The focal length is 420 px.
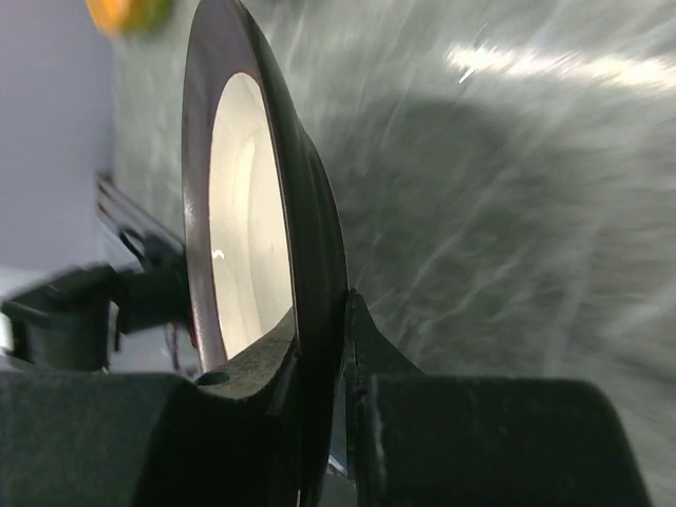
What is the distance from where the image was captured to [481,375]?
0.707 feet

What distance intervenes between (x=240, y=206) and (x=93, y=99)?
0.48m

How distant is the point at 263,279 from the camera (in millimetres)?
215

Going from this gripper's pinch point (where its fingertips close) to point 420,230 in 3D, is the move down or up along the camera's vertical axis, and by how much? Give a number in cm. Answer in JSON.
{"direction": "up", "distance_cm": 3.0}

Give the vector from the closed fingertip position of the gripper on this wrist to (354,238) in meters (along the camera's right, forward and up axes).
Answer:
(0.011, 0.117, 0.027)

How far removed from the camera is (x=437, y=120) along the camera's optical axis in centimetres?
21.4

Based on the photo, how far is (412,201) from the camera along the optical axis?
23.2 centimetres

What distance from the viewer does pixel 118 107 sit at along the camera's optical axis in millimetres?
530

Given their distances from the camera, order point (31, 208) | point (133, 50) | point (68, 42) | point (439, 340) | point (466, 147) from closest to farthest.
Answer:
point (466, 147), point (439, 340), point (133, 50), point (68, 42), point (31, 208)

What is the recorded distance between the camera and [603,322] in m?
0.17

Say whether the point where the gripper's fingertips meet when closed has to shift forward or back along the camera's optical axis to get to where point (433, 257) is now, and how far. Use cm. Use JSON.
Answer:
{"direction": "forward", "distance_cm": 7.8}

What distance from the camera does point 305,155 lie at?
112 millimetres

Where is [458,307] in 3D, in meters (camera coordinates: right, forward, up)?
(0.060, 0.220, -0.030)

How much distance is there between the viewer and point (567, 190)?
175 millimetres

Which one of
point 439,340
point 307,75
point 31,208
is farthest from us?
point 31,208

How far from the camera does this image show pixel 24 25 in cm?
49.3

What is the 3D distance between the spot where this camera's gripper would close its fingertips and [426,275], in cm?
9.7

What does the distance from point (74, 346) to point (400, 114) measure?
31.3 cm

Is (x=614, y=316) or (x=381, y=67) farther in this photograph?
(x=381, y=67)

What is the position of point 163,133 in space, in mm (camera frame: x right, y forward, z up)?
(-197, 445, 127)

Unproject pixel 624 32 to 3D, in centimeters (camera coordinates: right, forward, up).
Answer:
(10.5, 15.5, 8.2)

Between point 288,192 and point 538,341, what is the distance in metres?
0.15

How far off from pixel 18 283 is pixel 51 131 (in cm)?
22.6

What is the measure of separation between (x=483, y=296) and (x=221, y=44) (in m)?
0.17

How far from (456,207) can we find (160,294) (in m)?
0.31

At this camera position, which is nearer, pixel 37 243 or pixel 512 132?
pixel 512 132

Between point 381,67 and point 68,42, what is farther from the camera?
point 68,42
